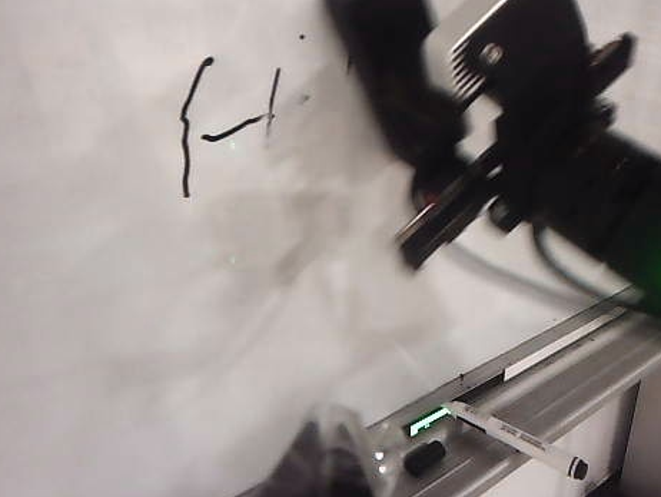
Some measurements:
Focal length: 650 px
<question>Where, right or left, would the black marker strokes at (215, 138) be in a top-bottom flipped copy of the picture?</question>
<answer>left</answer>
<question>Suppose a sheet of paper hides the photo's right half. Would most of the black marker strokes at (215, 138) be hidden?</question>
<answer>no</answer>
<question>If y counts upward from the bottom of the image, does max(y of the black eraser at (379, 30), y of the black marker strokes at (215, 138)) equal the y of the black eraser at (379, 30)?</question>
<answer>yes</answer>
